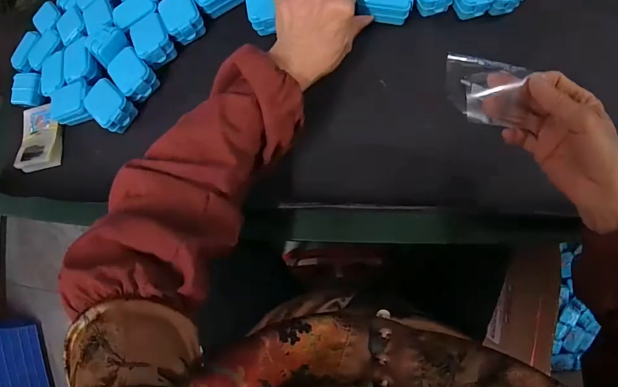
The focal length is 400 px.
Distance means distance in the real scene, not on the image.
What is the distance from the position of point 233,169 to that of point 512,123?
22.7 cm

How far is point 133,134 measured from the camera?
449 millimetres

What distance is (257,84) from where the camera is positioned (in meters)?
0.301

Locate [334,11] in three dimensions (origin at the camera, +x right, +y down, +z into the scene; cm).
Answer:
(2.1, -16.8, 33.9)

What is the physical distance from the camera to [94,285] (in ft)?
0.744

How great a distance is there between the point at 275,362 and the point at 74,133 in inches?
15.46

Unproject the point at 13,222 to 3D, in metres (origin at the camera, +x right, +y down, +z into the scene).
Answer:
(-1.236, 0.131, 1.310)

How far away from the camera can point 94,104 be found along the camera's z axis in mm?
407

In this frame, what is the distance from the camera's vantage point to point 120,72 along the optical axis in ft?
1.334

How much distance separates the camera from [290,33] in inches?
13.57

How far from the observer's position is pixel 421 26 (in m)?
0.411

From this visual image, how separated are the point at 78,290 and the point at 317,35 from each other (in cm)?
28.3

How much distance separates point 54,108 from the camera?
0.423 meters

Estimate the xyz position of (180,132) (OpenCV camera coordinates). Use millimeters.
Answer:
(-102, -47, 299)

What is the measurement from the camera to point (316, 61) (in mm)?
336
